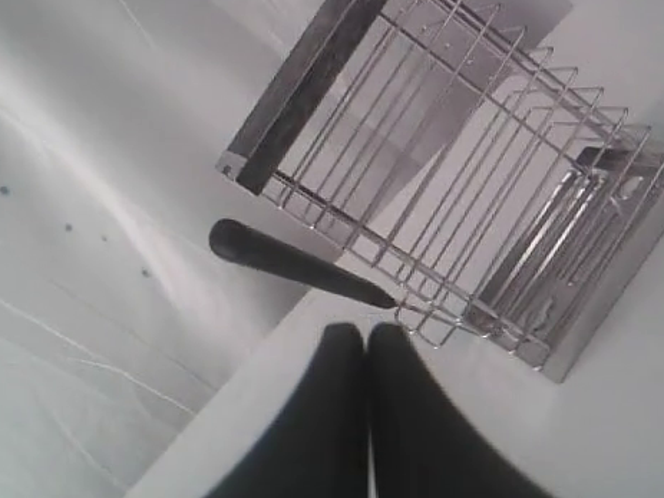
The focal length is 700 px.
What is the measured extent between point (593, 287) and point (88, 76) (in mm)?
557

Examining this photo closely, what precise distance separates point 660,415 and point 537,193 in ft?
0.74

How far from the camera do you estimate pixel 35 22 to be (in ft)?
2.31

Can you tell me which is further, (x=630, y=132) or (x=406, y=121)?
(x=406, y=121)

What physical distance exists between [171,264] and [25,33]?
304mm

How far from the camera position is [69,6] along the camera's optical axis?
2.301 ft

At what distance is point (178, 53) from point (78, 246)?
263mm

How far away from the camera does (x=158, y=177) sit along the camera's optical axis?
0.80m

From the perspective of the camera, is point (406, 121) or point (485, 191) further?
point (406, 121)

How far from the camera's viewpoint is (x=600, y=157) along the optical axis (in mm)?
471

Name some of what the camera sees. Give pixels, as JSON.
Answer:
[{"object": "chrome wire holder", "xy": [463, 165]}]

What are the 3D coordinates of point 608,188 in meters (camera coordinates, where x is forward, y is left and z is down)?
(0.446, -0.176, -0.038)

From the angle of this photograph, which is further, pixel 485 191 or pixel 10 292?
pixel 10 292

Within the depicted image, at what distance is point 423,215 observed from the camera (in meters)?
0.66

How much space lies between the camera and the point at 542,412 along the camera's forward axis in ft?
1.26

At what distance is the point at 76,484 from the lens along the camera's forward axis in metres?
1.00

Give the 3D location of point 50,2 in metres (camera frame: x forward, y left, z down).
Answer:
(0.698, 0.280, -0.246)

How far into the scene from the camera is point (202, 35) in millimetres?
726
